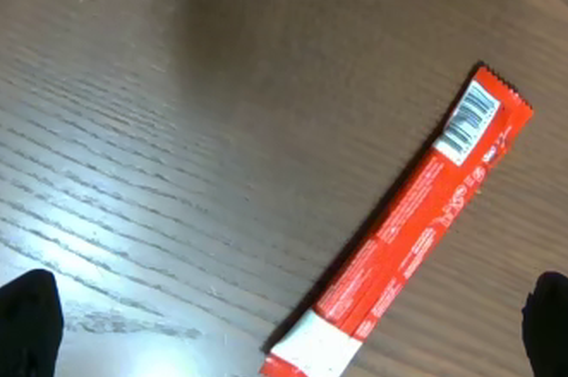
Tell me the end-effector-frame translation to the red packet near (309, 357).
0.9 centimeters to the right, 12.3 centimeters down and 9.1 centimeters forward.
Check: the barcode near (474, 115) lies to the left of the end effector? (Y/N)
N.
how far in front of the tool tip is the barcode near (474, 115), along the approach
About 13.5 centimeters.
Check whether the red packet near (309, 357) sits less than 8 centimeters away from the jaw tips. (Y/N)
N.
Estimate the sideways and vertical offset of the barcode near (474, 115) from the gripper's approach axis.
7.7 centimeters to the right and 3.2 centimeters down.
